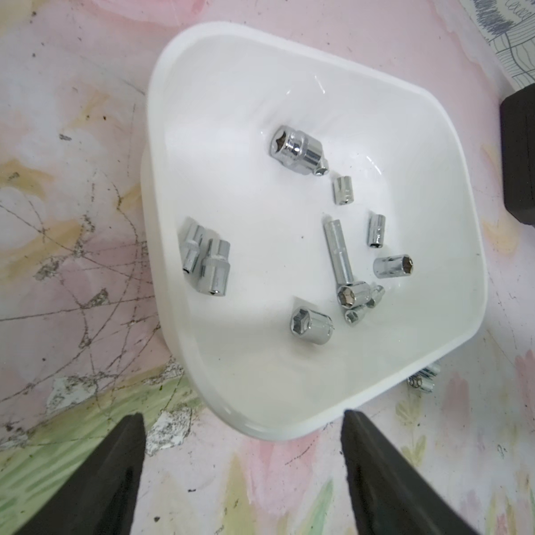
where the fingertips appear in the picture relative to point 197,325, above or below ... below
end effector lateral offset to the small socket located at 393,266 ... 12.6 centimetres right
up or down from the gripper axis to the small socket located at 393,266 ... down
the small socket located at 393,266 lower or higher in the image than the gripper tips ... higher
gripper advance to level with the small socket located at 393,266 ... 16.2 centimetres
